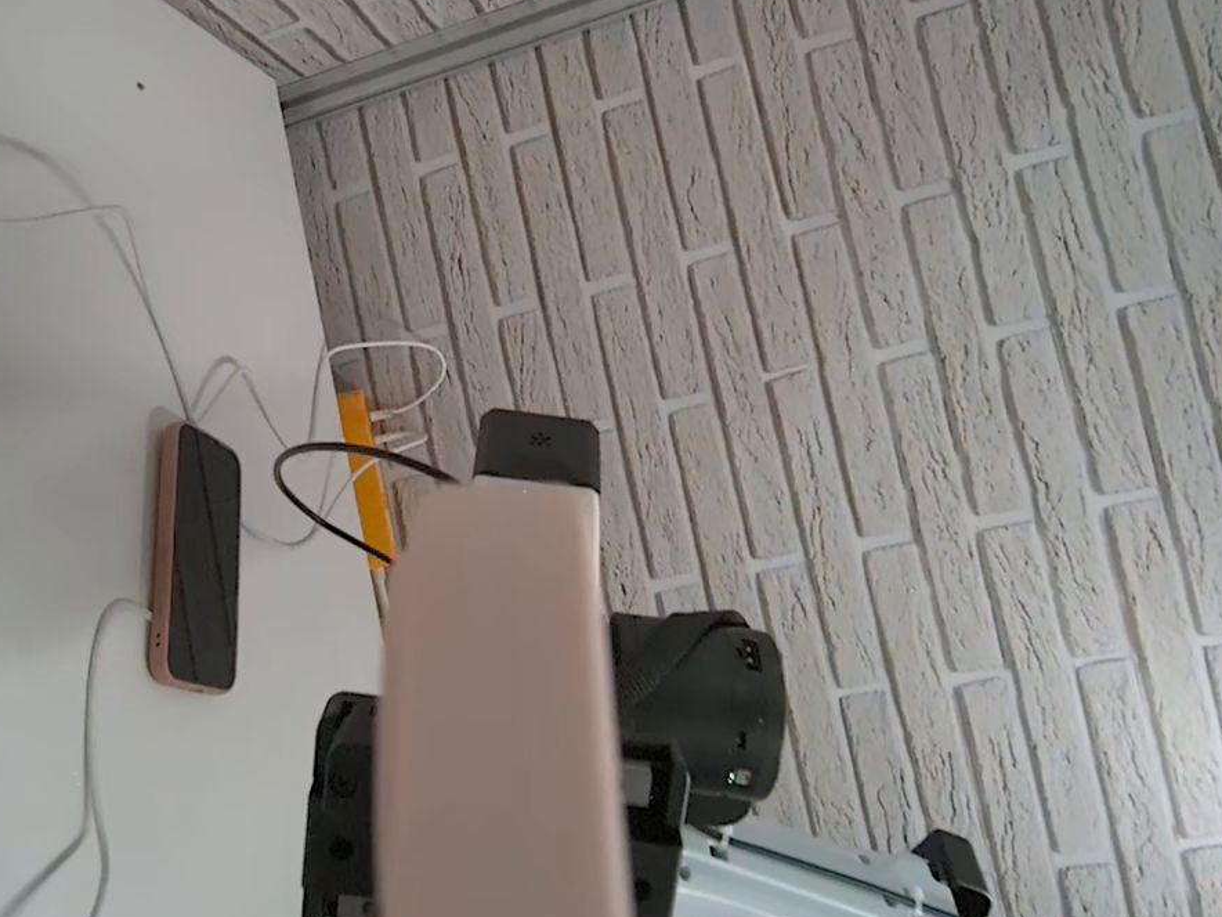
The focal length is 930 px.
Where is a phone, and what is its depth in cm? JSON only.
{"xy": [202, 479], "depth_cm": 57.4}
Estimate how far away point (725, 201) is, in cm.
81.2
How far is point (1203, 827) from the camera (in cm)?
72.7
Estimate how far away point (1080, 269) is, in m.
0.747
